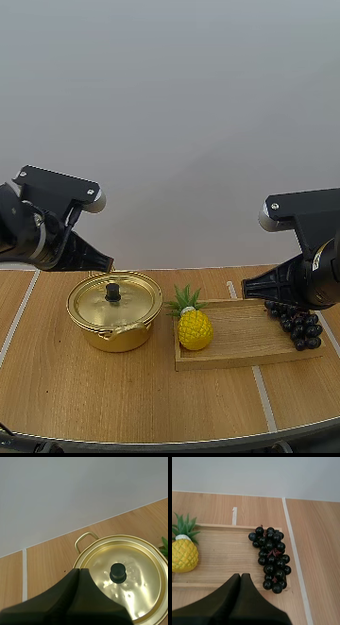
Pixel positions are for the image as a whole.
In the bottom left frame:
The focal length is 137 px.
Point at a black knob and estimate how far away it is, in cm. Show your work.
Location: (118, 572)
Edge pixels: (118, 563), (118, 583)
Size in pixels = 583 - 563 = 20 px
Actual size: about 3.5 cm
Depth = focal length * actual size / size in pixels = 137 * 3.5 / 20 = 24.0 cm
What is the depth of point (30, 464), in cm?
25.5
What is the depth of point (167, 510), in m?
0.409
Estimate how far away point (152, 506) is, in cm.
42.8
